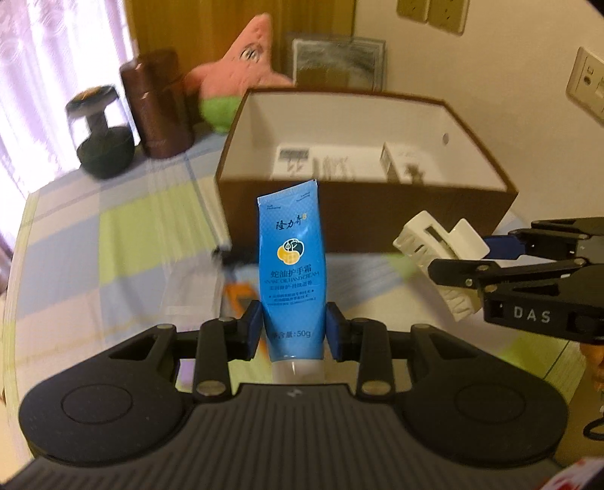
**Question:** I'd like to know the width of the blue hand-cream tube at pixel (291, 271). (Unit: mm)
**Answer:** around 39 millimeters

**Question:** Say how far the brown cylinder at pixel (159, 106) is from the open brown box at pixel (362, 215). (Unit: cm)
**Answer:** around 38.0 centimeters

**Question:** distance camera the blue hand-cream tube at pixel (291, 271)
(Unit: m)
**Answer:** around 0.158 meters

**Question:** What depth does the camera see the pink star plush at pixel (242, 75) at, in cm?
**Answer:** around 42.4 centimeters

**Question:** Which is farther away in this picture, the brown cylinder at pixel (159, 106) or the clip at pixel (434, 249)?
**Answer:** the brown cylinder

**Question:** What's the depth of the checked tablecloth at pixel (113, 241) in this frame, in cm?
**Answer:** around 34.6 centimeters

